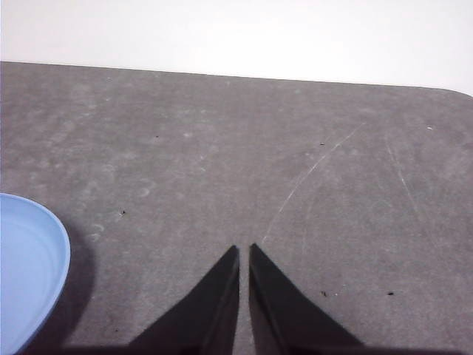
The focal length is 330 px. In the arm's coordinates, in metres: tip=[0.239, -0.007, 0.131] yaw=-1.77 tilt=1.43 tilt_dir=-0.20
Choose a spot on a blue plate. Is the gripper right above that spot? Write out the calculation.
Blue plate: pixel (35, 240)
Going straight down, the gripper lands: below the image
Gap right in the image ≈ -0.164 m
Gap up in the image ≈ 0.113 m
Image right, in the arm's axes = (cos(yaw), sin(yaw)) = (cos(-1.77), sin(-1.77)) = (-0.198, -0.980)
Image up, in the arm's axes = (-sin(yaw), cos(yaw)) = (0.980, -0.198)
Move = gap right × image right + gap up × image up = -0.164 × (-0.198, -0.980) + 0.113 × (0.980, -0.198) = (0.143, 0.138) m
Goal = tip + move = (0.239, -0.007) + (0.143, 0.138) = (0.382, 0.131) m
Distance to move = √(0.143² + 0.138²) = 0.199 m
Lined up (within 0.02 m)? 0.199 ≥ 0.02, so no
